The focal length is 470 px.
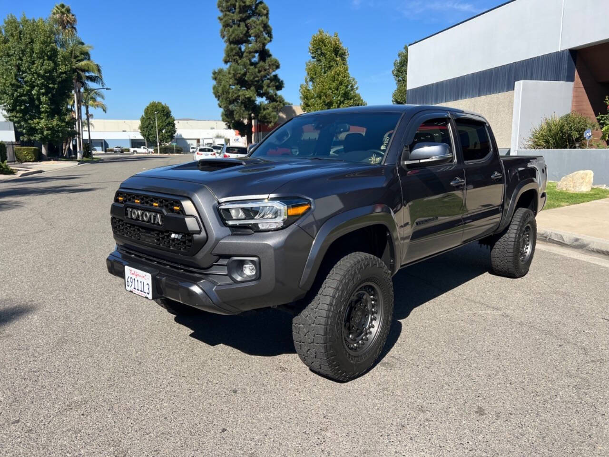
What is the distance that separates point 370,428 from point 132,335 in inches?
86.0

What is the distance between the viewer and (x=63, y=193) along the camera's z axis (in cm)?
1427

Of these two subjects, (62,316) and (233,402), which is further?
(62,316)

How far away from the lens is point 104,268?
19.2 feet

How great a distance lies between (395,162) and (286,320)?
67.2 inches

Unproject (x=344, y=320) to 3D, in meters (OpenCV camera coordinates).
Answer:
(0.26, 0.61, 3.09)

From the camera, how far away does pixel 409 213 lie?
3.63 m

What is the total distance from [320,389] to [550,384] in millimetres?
1540

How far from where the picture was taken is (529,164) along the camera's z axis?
5559 millimetres

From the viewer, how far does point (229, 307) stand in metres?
2.80

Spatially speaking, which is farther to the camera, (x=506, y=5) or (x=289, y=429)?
(x=506, y=5)

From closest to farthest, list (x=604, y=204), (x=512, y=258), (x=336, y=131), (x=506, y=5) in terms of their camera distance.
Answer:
(x=336, y=131) < (x=512, y=258) < (x=604, y=204) < (x=506, y=5)

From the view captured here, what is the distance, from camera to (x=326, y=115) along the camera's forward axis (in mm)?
4469

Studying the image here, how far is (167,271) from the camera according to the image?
10.1ft

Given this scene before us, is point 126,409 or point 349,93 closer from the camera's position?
point 126,409

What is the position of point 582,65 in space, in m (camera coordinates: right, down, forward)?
(11.65, -6.84, 19.70)

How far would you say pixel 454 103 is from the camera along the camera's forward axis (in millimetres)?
26812

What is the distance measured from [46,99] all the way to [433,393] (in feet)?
127

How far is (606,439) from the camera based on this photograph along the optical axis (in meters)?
2.56

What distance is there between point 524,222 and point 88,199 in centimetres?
1119

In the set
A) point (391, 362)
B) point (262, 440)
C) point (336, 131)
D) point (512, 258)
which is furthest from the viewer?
point (512, 258)

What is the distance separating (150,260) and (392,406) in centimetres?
187

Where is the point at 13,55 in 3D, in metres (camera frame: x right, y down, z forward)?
(-21.19, -12.54, 34.16)
